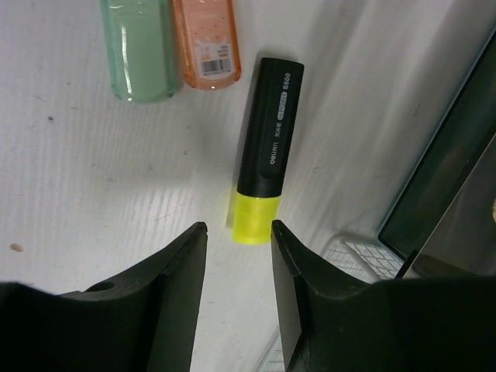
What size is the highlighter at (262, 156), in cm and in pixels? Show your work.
True size ≈ 10.4 cm
Edge pixels: (246, 244), (281, 59)
Size in pixels = sqrt((281 - 246)^2 + (244 - 59)^2) = 188 px
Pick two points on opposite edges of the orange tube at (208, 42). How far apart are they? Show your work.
True size ≈ 2.5 cm
Edge pixels: (179, 46), (236, 39)
Size in pixels = sqrt((236 - 179)^2 + (46 - 39)^2) = 57 px
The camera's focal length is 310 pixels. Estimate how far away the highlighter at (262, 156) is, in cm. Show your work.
Distance from the camera = focal length * true size / size in pixels = 310 * 10.4 / 188 = 17.1 cm
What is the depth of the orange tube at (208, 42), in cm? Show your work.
Distance from the camera = focal length * true size / size in pixels = 310 * 2.5 / 57 = 13.6 cm
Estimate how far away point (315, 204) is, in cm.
21.1
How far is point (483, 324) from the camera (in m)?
0.031
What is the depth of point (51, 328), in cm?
3.9
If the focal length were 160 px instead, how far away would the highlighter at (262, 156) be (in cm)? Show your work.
Distance from the camera = focal length * true size / size in pixels = 160 * 10.4 / 188 = 8.9 cm
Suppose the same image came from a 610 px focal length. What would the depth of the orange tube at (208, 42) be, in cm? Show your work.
Distance from the camera = focal length * true size / size in pixels = 610 * 2.5 / 57 = 26.8 cm
